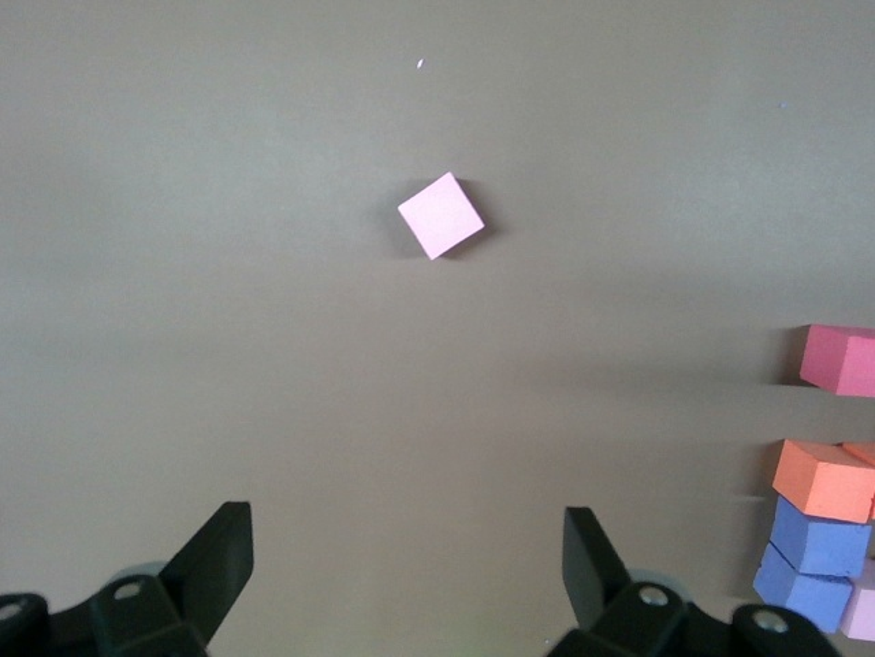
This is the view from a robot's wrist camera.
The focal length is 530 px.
Operator: Split the photo with one vertical cut so the pink block at 442,218 and the orange block at 825,479 land in different parts: is the orange block at 825,479 in the left or right part?
Robot: Right.
Operator: If one person said the orange block at 825,479 is left of the pink block at 442,218 and another said the pink block at 442,218 is left of the orange block at 825,479, which claim would be right, the first claim or the second claim?
Robot: The second claim.
